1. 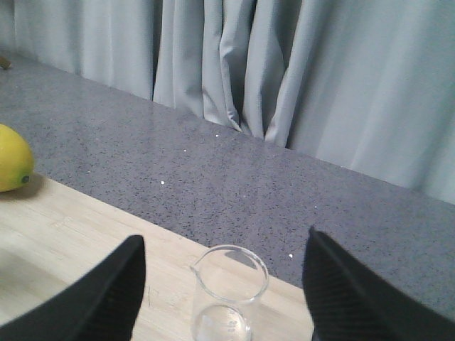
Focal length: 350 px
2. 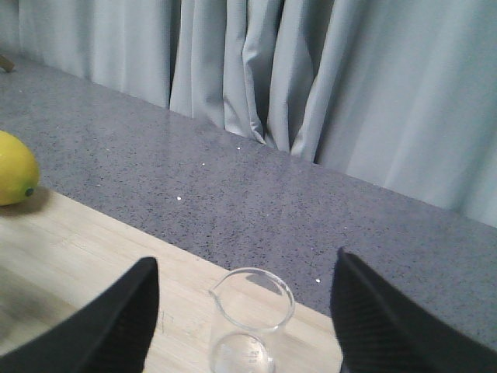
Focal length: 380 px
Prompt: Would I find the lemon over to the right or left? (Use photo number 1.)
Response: left

